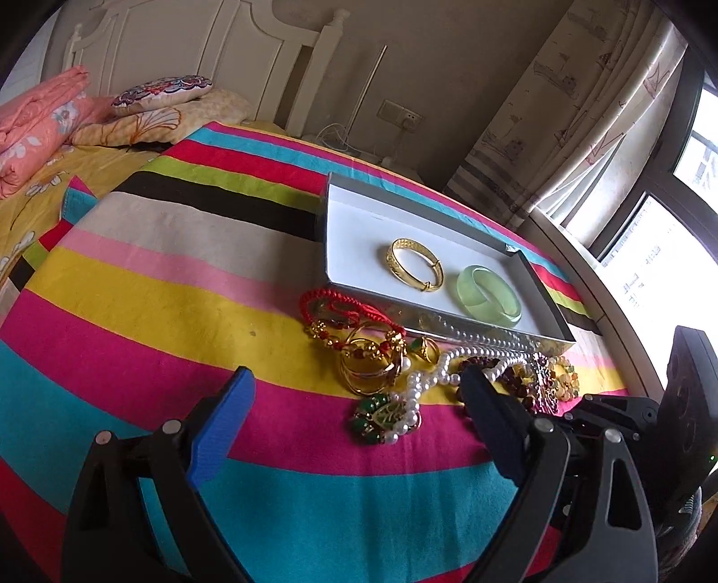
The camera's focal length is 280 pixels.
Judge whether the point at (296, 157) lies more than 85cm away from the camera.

no

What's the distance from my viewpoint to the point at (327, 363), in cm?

15.3cm.

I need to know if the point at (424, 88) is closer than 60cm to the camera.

no

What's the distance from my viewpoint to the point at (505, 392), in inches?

It's 7.5in away.

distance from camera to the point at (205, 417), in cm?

Roughly 7.4cm.

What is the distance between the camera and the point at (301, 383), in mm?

139mm.

